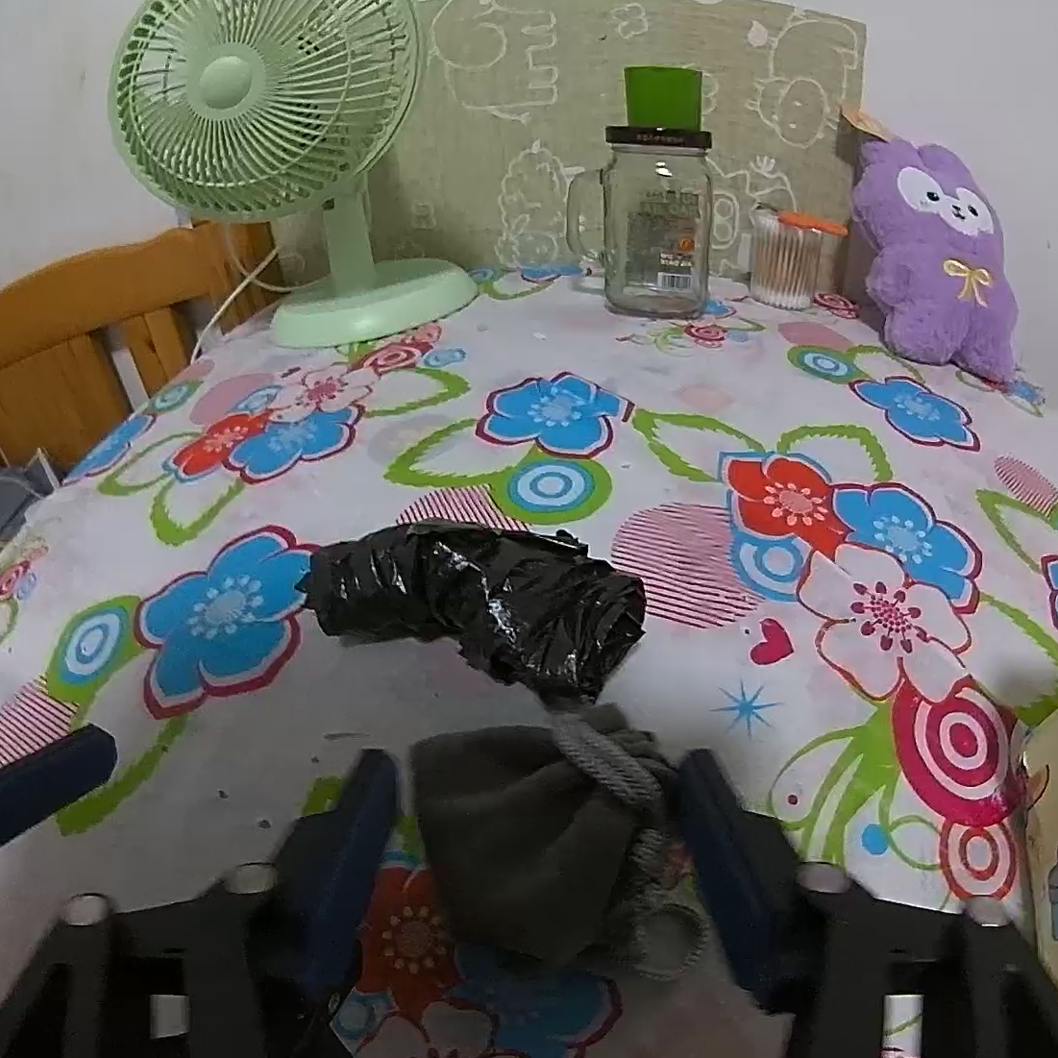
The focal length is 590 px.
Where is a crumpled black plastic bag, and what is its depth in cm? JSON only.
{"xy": [483, 609], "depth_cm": 15.5}
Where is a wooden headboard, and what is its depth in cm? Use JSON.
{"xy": [61, 359], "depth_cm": 55.5}
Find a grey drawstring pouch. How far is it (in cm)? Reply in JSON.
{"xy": [541, 840], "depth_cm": 10.9}
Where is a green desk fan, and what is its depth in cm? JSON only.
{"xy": [291, 138], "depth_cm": 24.0}
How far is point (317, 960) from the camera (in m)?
0.068
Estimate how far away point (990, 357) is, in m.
0.312
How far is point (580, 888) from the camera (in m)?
0.104
